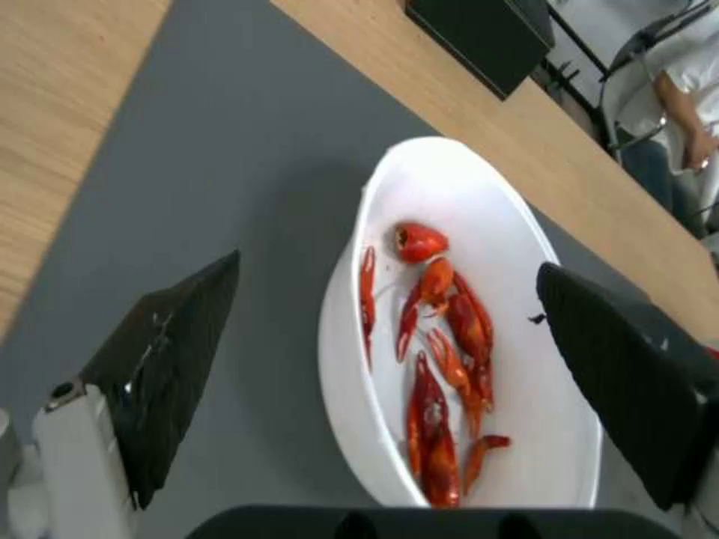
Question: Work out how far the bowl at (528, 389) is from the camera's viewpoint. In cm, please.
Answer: 31.7cm

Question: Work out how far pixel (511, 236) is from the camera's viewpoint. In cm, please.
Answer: 33.0cm

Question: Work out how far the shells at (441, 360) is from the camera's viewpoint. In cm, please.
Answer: 31.6cm

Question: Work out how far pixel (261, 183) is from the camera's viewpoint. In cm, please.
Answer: 30.6cm

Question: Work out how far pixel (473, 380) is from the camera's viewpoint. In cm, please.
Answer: 32.7cm

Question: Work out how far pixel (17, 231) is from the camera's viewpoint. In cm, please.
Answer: 21.1cm

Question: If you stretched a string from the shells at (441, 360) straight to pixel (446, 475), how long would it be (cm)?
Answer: 7.2cm

